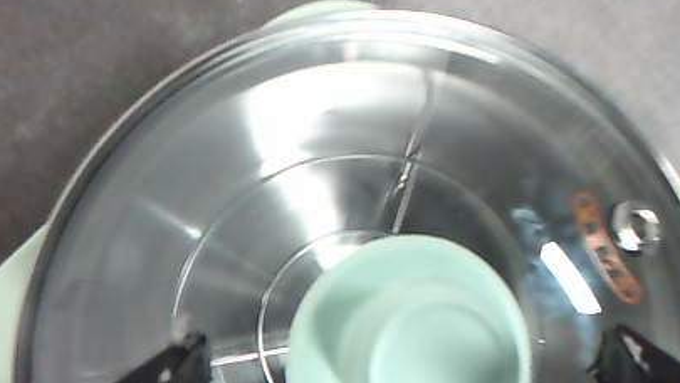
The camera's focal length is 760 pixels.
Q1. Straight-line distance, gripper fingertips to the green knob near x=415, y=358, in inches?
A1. About 0.2 inches

